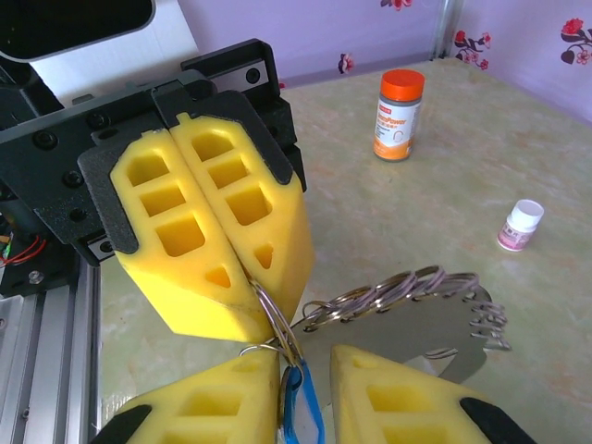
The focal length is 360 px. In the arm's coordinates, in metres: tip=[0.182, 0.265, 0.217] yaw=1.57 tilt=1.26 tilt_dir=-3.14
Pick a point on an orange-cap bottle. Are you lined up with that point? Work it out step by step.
Orange-cap bottle: pixel (401, 85)
Where the gripper would land if it went straight down: (305, 363)
Offset right in the picture ≈ 0.119 m
Offset up in the picture ≈ 0.375 m
Picture right, in the arm's axes = (cos(yaw), sin(yaw)) = (cos(1.57), sin(1.57)) = (0.001, 1.000)
Picture up, in the arm's axes = (-sin(yaw), cos(yaw)) = (-1.000, 0.001)
Move = offset right × picture right + offset up × picture up = 0.119 × (0.001, 1.000) + 0.375 × (-1.000, 0.001) = (-0.375, 0.119) m
Target = tip + move = (0.182, 0.265) + (-0.375, 0.119) = (-0.193, 0.384) m
Distance to move = √((-0.375)² + 0.119²) = 0.393 m
Lined up (within 0.02 m)? 0.393 ≥ 0.02, so no
